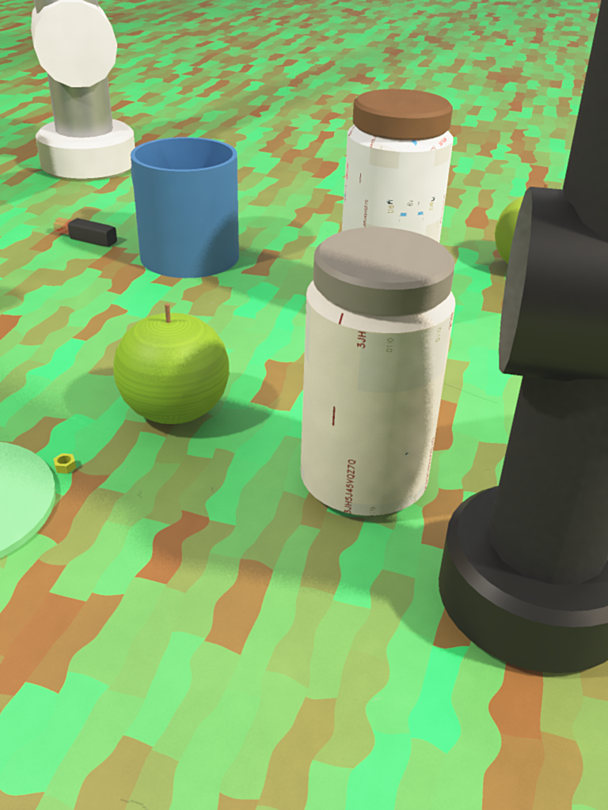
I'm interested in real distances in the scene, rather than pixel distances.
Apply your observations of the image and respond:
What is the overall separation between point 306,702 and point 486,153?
0.688 meters

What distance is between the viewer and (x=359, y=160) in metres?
0.473

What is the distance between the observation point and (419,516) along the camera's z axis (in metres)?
0.388

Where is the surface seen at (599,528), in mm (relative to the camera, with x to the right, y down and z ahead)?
(107, 45, 292)

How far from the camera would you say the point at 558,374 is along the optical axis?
0.257 meters

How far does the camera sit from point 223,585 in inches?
13.72

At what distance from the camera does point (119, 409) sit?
1.485 feet

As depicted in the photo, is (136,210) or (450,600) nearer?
(450,600)

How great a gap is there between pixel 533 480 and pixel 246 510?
15.0cm

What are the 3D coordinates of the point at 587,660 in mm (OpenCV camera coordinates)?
(109, 98, 310)

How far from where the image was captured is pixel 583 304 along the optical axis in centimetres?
23.6

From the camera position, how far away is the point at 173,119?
914mm

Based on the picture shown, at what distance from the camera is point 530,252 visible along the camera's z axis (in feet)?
0.778

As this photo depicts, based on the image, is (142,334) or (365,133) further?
(365,133)

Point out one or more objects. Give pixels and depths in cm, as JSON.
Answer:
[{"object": "mug", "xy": [186, 206], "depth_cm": 55.7}, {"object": "nut", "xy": [66, 460], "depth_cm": 41.2}]

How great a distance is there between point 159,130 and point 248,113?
0.391ft

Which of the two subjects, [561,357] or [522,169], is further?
[522,169]

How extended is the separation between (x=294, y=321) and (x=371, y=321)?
0.221 m
